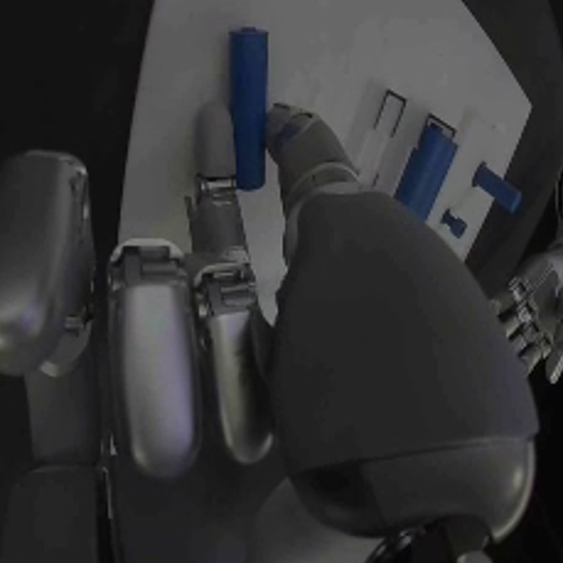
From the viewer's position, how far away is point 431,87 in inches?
7.64

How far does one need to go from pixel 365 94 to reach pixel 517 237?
503 mm

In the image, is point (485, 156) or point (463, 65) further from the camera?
point (485, 156)

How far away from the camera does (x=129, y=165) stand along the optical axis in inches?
4.89

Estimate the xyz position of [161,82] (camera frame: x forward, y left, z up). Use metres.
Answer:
(0.114, 0.048, 0.062)

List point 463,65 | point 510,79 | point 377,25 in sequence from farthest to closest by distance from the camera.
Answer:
point 510,79 > point 463,65 > point 377,25

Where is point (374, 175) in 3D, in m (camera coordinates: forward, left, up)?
(0.190, -0.057, 0.050)

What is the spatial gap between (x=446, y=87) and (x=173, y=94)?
0.191 metres

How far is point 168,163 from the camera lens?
133 millimetres

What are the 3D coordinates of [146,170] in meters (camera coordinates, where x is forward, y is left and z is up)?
(0.129, 0.058, 0.037)

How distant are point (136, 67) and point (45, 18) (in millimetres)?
38

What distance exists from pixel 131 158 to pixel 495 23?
0.281 m

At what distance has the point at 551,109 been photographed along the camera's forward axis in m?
0.355

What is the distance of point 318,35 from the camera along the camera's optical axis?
0.137m

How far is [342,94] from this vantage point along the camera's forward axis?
0.531 ft

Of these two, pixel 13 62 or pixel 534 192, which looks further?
pixel 534 192

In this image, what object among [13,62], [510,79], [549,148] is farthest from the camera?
[549,148]

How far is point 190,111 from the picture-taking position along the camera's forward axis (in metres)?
0.126

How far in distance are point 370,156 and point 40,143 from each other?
16.7cm

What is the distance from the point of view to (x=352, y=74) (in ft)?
0.520

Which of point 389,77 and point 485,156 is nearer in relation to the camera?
point 389,77

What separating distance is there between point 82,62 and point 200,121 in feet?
0.170

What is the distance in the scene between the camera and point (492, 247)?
43.6 cm
